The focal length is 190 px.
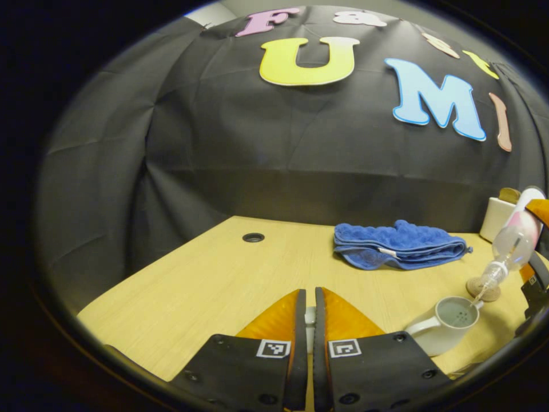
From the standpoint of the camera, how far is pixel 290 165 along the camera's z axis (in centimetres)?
52.0

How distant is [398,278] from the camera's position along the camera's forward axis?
0.848 feet

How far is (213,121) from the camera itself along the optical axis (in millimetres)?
512

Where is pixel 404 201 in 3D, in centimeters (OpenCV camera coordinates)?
(38.2, -1.8, 44.4)

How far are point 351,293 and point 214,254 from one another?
29.1 centimetres

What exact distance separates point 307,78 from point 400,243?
1.919 feet

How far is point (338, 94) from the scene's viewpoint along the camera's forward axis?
16.75 inches

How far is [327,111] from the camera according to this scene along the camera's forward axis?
0.45 meters

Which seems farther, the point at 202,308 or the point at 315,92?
the point at 315,92

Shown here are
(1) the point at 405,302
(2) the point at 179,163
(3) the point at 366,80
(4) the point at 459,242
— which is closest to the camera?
(1) the point at 405,302

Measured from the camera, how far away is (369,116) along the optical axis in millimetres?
417

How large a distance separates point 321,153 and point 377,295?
0.42 meters

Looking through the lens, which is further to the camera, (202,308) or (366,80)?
(366,80)

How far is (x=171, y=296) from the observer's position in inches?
8.94

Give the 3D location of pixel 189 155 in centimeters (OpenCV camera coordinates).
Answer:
(-29.9, -19.1, 56.1)

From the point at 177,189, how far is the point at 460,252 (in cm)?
88.7

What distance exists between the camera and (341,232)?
0.40 meters

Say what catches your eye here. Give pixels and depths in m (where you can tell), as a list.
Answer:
- white box (498, 218)
- bottle (509, 246)
- wooden table (199, 286): 0.263 m
- teapot (445, 326)
